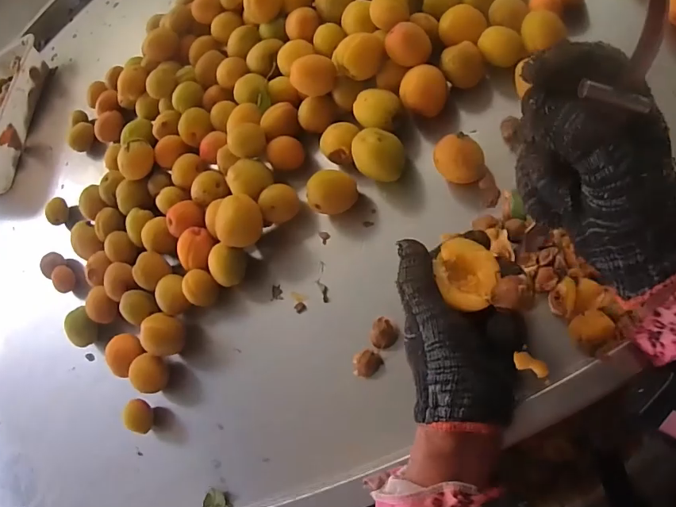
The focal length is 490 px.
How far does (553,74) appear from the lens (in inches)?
7.45

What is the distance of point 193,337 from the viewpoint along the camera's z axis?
50.3 centimetres

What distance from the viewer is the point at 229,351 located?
47.2 centimetres

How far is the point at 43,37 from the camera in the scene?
82.2cm

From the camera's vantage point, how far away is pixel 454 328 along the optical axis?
29.1 cm

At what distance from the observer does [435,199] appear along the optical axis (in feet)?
1.53

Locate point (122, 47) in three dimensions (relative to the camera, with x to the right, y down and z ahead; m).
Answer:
(-0.368, -0.328, 0.699)

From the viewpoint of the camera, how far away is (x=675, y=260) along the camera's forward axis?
204mm

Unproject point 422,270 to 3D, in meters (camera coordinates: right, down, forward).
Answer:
(0.053, 0.011, 0.304)

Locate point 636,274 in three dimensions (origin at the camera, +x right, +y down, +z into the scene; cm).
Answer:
(15.2, 1.3, 21.7)

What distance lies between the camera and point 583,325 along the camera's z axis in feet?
1.06

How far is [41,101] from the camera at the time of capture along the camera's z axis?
30.25 inches
